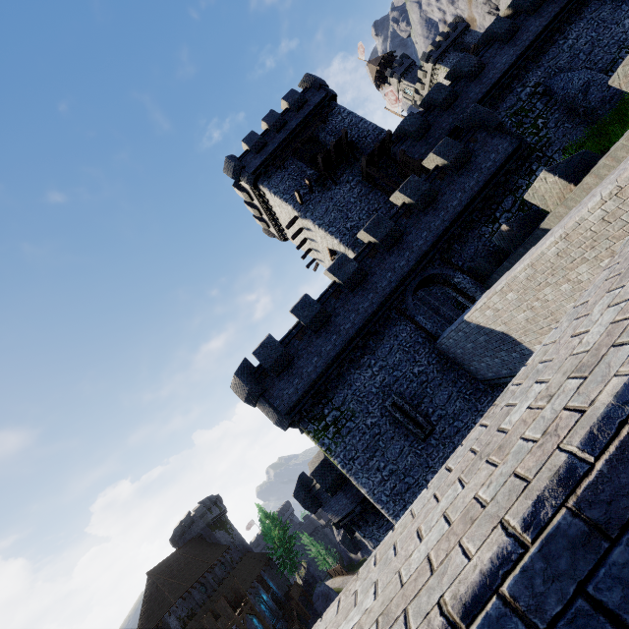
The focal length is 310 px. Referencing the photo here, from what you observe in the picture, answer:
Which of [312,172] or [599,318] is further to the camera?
[312,172]

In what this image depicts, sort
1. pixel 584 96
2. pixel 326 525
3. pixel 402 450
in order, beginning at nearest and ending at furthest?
pixel 402 450 → pixel 584 96 → pixel 326 525

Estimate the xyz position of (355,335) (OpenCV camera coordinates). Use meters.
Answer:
(2.13, 1.10, 16.44)

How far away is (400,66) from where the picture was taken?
70.8 metres

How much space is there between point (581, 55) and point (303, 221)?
73.4 ft

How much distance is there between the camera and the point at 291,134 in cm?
2641

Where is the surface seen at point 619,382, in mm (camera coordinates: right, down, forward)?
(914, 205, 942)

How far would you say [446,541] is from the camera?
3.72 feet

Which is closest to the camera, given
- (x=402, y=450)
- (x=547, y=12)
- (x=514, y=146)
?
(x=402, y=450)

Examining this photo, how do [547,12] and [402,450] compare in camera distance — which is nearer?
[402,450]

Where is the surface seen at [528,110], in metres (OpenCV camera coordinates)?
(14.60, -13.93, 21.48)

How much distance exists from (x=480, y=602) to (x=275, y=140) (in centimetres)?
3016

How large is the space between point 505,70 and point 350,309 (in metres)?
20.9

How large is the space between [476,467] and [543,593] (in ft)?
1.91

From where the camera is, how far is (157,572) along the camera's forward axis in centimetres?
4322

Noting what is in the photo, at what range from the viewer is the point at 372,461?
15203 mm

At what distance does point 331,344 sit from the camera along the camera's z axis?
54.2ft

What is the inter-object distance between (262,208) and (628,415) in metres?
31.4

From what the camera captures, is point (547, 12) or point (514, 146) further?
point (547, 12)

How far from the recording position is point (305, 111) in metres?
26.7

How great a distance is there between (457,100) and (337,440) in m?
24.0

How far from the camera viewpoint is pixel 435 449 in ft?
48.7

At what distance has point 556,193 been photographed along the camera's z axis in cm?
942
